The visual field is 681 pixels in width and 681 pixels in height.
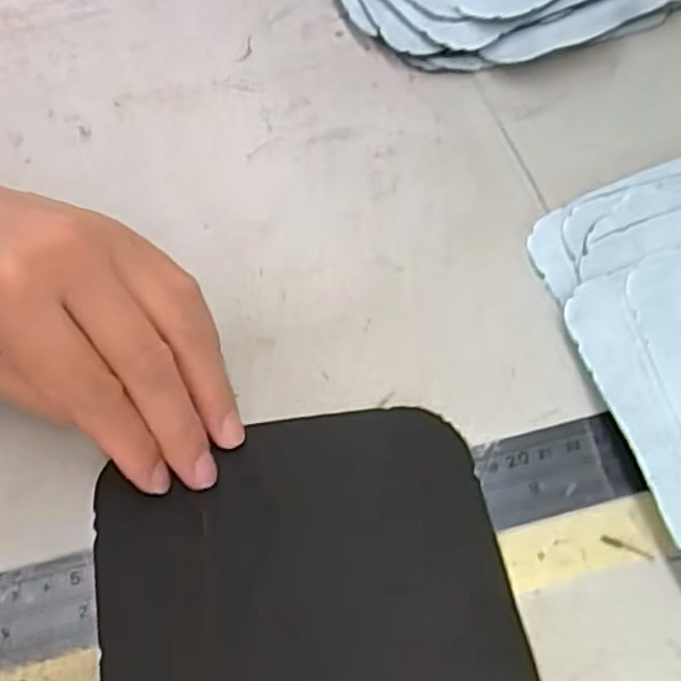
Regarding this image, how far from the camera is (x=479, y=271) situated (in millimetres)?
299

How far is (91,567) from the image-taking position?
24.0cm

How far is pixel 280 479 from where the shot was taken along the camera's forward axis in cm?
25.9

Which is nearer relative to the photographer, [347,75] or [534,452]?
[534,452]

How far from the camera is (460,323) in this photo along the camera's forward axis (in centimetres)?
28.9

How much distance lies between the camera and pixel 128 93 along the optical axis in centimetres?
33.1

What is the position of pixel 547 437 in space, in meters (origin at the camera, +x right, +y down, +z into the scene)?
(0.071, 0.033, 0.270)

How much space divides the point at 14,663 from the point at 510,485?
17.1 centimetres

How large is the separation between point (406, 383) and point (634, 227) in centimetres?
11.0

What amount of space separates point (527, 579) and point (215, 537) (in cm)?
10.2

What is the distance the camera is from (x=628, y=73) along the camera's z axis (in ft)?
1.128

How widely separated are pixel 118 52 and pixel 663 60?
249 mm

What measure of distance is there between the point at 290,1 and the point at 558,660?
304 millimetres

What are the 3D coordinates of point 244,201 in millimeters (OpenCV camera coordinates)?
(-41, -59, 308)

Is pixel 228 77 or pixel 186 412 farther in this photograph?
pixel 228 77

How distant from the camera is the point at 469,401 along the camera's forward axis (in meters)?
0.274

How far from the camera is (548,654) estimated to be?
24.0 centimetres

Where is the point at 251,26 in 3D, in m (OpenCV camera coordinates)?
(-0.043, -0.151, 0.349)

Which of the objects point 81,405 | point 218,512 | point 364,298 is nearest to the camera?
point 81,405

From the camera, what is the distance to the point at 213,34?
348 millimetres

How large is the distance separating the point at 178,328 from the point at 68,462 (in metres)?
0.065

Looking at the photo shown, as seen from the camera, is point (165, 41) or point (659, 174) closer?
point (659, 174)

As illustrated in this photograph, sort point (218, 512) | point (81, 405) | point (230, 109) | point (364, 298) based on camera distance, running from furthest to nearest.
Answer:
point (230, 109) → point (364, 298) → point (218, 512) → point (81, 405)
